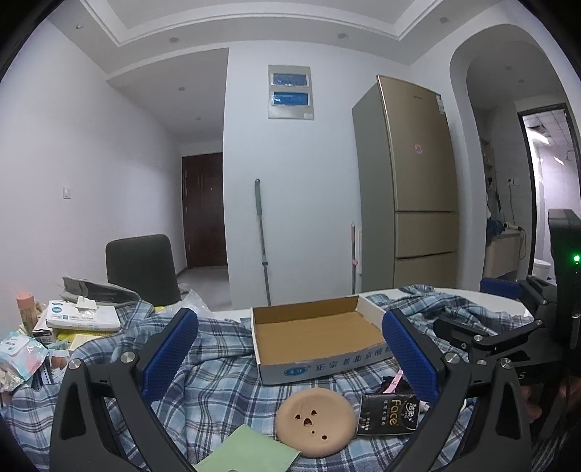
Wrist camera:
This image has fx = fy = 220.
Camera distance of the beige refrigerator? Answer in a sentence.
In camera coordinates, the beige refrigerator has a depth of 1041 mm.
